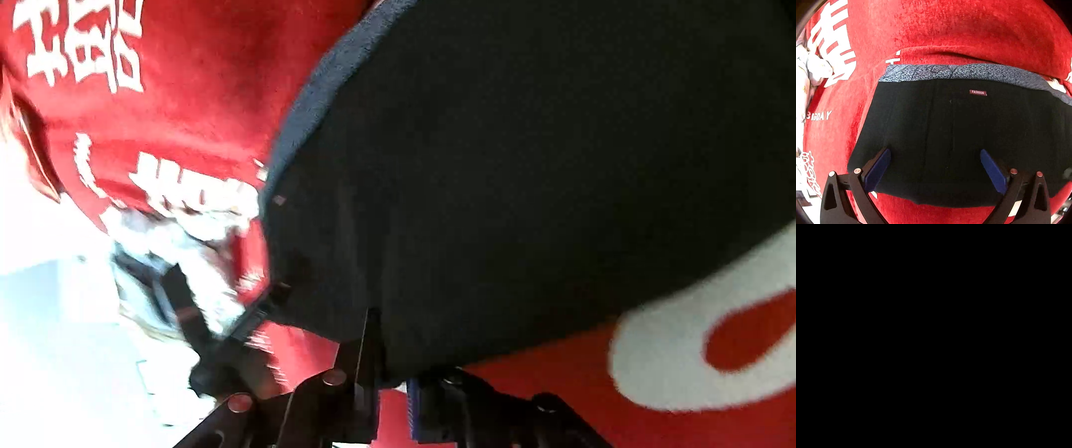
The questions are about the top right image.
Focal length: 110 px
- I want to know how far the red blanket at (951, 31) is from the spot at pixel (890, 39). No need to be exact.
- 0.14 m
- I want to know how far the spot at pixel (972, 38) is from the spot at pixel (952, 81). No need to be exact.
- 0.12 m
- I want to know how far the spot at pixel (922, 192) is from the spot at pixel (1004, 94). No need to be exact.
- 0.16 m
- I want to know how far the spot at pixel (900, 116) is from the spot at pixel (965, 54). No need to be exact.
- 0.17 m
